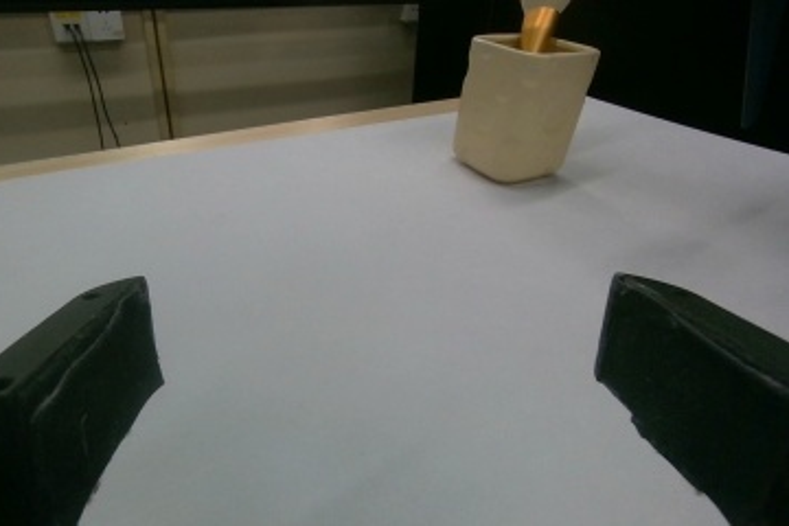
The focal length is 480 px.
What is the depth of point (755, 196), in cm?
41.8
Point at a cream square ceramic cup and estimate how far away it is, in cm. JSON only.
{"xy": [524, 93], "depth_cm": 36.8}
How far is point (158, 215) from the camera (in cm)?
34.8
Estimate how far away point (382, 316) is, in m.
0.27
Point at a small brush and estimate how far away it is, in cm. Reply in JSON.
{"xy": [533, 36], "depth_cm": 37.8}
